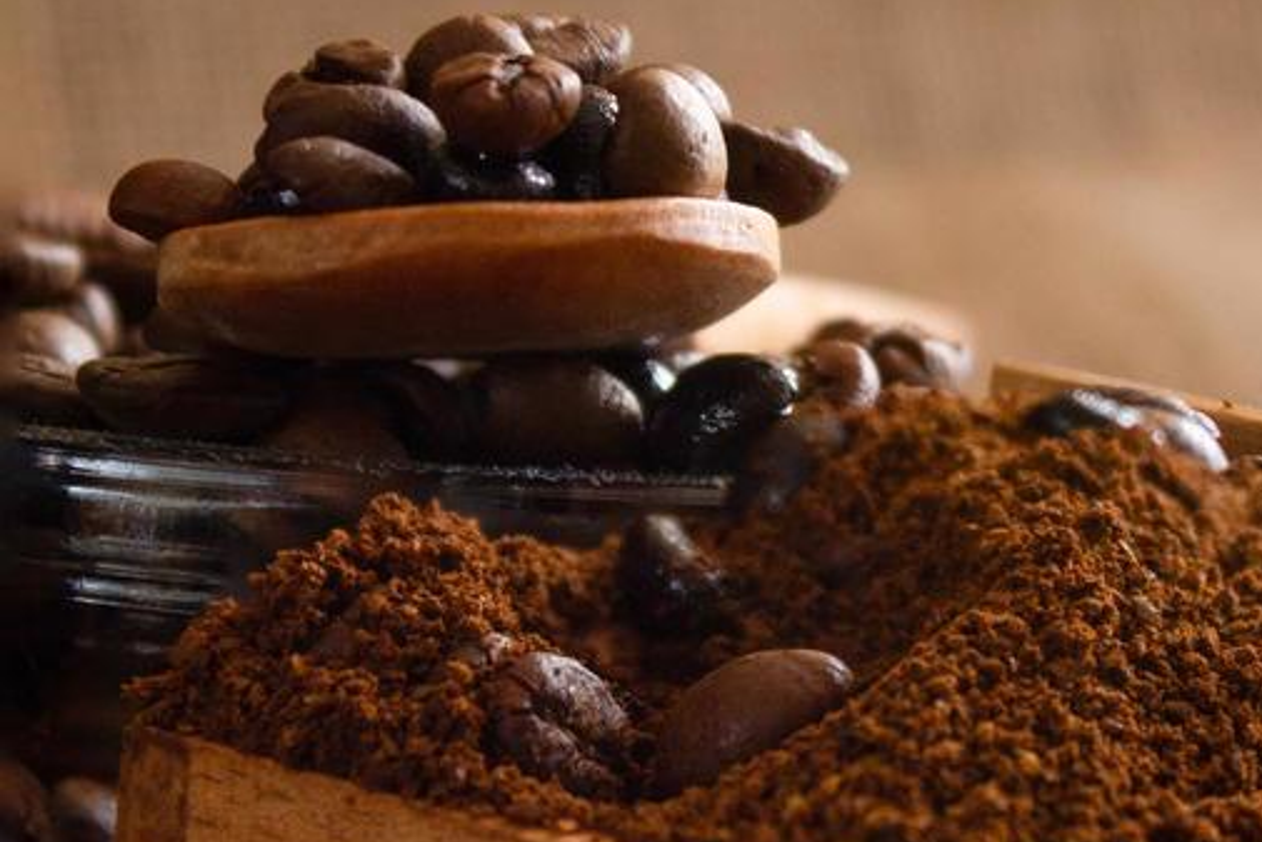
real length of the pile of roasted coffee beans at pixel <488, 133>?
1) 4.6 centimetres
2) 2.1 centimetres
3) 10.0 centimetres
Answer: 1
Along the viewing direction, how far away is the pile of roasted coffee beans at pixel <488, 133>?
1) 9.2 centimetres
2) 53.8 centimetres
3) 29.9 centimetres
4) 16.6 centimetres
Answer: 3
